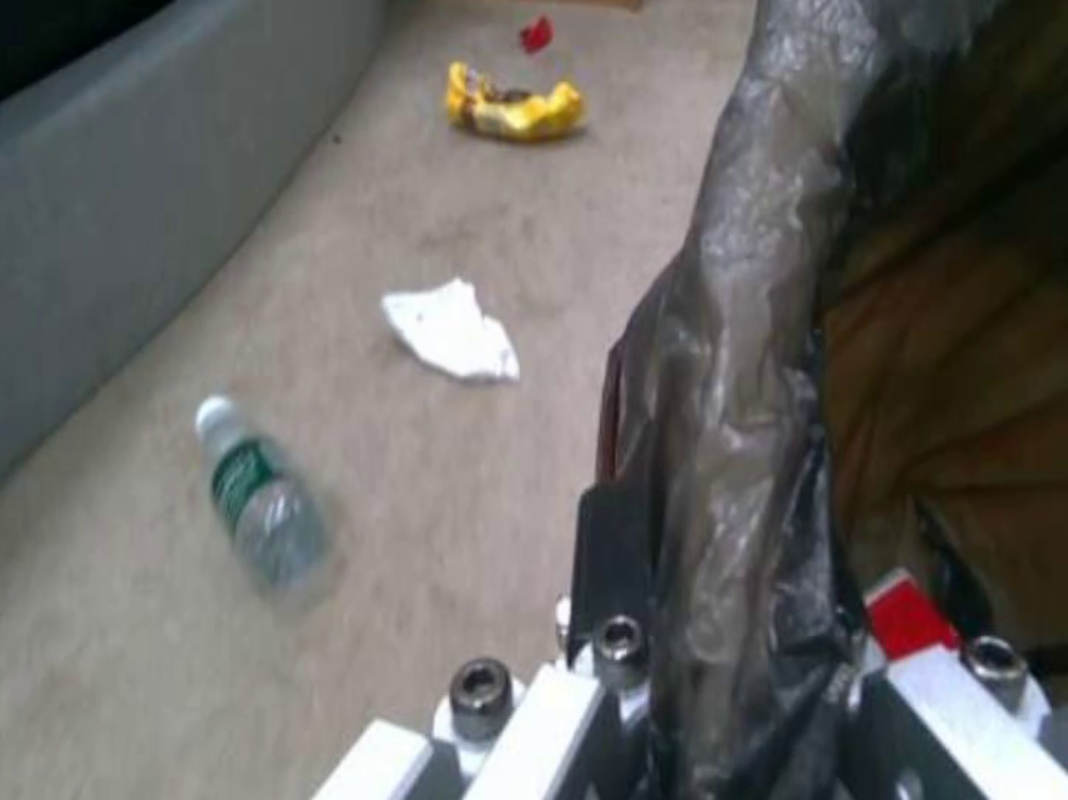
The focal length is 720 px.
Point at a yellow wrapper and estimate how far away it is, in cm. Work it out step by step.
Position in the image: (513, 105)
Edge pixels: (445, 94), (583, 119)
Span in the image = √((583 - 445)² + (119 - 94)²) = 140 px
Real span ≈ 17.8 cm
Distance from the camera = focal length × real span / span in the image = 720 × 17.8 / 140 = 91.5 cm
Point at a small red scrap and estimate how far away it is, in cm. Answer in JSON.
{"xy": [536, 34], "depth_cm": 110.5}
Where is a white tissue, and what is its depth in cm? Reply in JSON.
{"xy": [454, 331], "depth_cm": 65.2}
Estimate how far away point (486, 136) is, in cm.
92.3
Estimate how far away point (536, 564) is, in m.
0.521
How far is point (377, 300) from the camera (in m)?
0.711
